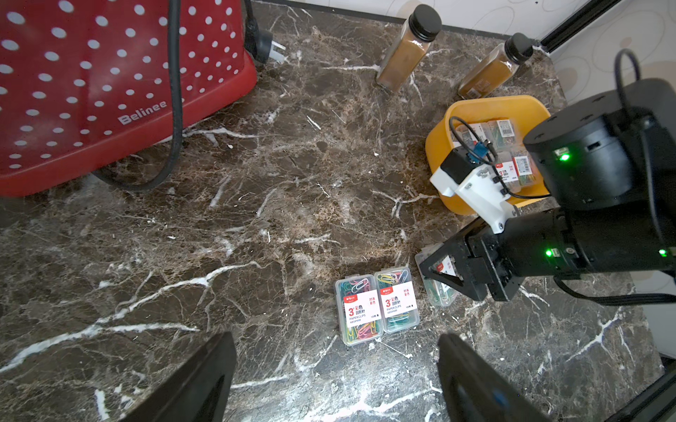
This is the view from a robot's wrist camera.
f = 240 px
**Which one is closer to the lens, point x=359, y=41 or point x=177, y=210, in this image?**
point x=177, y=210

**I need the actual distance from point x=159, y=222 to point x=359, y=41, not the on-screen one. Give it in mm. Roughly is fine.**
394

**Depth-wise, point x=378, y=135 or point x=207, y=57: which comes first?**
point x=207, y=57

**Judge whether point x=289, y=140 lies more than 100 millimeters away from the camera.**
Yes.

